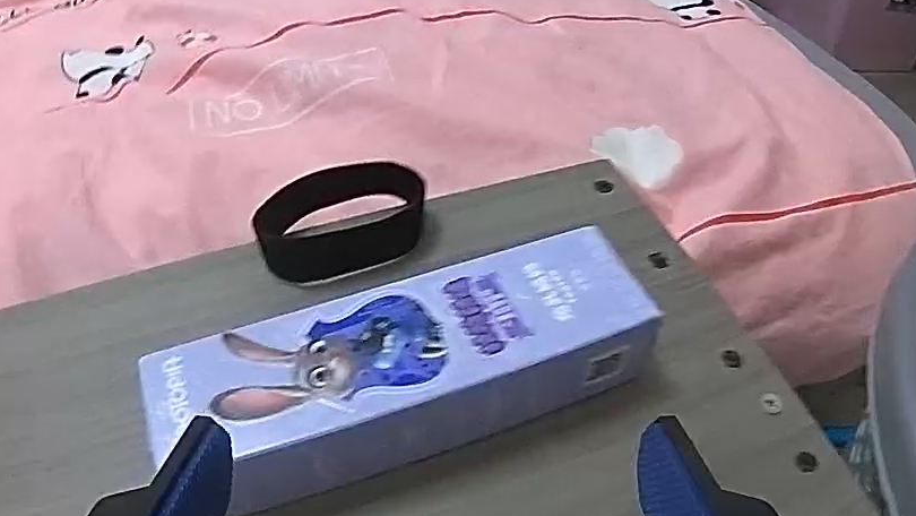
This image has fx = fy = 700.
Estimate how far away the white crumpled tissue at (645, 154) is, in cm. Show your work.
Real span: about 5.3 cm
Opposite edges: (611, 128), (673, 175)
Span in pixels = sqrt((673 - 611)^2 + (175 - 128)^2) = 78 px
Distance = focal length * real span / span in pixels = 700 * 5.3 / 78 = 47.6 cm
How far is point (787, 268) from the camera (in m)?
0.424
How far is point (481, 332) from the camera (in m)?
0.197
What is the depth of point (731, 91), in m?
0.506
